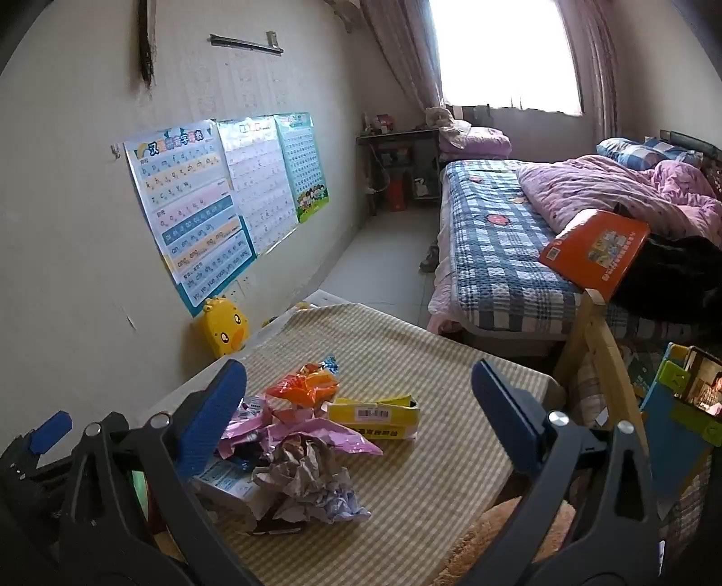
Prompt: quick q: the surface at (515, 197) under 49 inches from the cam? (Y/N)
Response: Y

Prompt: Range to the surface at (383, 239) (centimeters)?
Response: 195.6

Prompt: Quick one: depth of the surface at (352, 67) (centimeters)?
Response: 197.6

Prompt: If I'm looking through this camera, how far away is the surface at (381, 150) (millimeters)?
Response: 2307

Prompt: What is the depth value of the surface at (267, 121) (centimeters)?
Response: 105.4

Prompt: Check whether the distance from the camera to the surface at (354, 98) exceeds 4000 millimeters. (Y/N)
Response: N

